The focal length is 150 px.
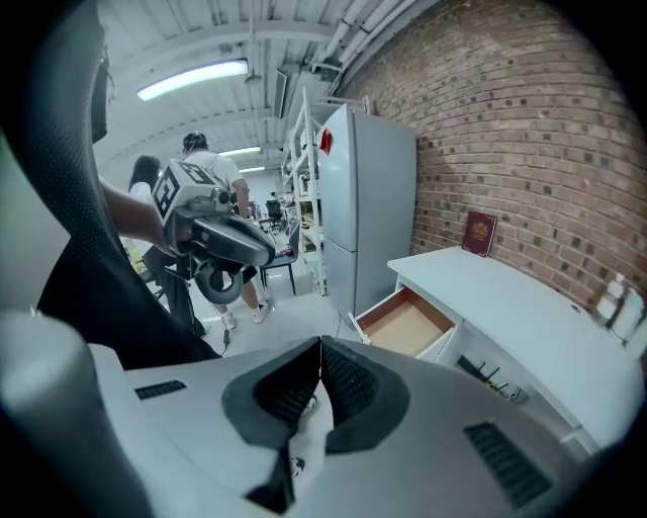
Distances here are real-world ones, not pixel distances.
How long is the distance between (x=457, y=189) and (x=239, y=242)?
1107mm

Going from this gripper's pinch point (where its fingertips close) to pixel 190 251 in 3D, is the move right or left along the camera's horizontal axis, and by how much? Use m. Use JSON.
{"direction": "left", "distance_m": 0.177}

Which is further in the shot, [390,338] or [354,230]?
[354,230]

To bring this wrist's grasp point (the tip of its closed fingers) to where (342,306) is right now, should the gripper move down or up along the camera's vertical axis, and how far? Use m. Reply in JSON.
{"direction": "down", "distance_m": 0.313}

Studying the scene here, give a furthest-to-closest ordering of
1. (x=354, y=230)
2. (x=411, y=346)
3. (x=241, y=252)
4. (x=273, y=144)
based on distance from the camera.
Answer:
(x=273, y=144) > (x=354, y=230) > (x=411, y=346) > (x=241, y=252)

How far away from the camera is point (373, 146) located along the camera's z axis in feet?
2.40

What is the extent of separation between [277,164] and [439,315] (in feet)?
15.03

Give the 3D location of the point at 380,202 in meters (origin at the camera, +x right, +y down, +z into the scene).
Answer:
(0.356, -0.359, 0.875)

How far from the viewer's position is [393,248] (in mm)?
1048

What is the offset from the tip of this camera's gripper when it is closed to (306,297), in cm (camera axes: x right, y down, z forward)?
(-15.0, 31.2, 139.2)

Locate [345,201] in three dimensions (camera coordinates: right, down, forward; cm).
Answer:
(13.3, -34.8, 86.0)

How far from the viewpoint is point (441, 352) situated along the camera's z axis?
0.50 meters

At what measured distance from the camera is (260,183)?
3526 millimetres

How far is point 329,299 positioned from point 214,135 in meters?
3.98

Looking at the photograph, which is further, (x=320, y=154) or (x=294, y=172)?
(x=294, y=172)

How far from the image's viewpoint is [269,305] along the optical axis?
1.44 metres

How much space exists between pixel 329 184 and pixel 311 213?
71.6cm

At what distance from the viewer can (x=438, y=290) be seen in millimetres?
408

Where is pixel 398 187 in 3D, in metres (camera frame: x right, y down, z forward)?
(0.493, -0.477, 0.879)

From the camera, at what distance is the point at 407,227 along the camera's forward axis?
1.02 meters

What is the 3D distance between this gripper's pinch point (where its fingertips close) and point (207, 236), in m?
0.16

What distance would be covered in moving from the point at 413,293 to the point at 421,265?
0.16 meters

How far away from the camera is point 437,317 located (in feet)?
1.70

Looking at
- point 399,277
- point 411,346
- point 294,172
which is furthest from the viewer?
point 294,172

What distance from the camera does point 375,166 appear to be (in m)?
0.78

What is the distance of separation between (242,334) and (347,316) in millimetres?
886

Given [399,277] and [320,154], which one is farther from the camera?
[320,154]
